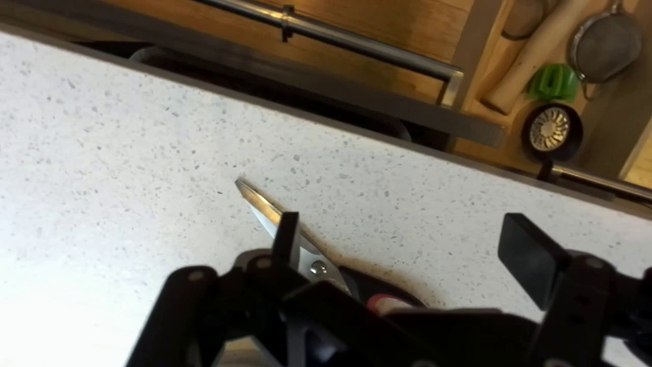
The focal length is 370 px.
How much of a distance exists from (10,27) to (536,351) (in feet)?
1.08

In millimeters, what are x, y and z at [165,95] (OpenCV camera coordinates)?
(-111, -61, 254)

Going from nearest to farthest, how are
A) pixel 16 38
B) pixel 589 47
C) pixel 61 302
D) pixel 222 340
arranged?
pixel 222 340 → pixel 16 38 → pixel 61 302 → pixel 589 47

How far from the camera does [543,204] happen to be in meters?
0.30

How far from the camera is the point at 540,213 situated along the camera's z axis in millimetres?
299

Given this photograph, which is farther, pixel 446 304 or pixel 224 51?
pixel 446 304

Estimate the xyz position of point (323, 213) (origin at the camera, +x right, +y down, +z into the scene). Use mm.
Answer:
(-4, 22, 291)

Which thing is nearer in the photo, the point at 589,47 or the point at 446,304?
the point at 446,304

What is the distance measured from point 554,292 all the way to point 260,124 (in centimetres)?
21.1

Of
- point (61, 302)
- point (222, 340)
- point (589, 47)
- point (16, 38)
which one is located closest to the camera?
point (222, 340)

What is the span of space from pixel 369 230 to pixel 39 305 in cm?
27.8

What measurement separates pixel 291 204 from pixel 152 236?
111 mm

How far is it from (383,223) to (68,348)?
0.963 feet

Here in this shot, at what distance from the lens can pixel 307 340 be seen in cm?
9.8

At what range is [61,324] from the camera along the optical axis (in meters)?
0.32

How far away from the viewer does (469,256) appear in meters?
0.31

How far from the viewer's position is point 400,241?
30.4cm

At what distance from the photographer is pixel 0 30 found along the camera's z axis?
23.9 centimetres

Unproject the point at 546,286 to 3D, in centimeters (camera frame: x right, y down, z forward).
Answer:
(7.4, 3.5, 12.8)

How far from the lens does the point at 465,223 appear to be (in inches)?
11.82

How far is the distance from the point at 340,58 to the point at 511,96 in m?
0.33

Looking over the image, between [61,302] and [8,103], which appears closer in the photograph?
[8,103]

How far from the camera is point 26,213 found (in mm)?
280
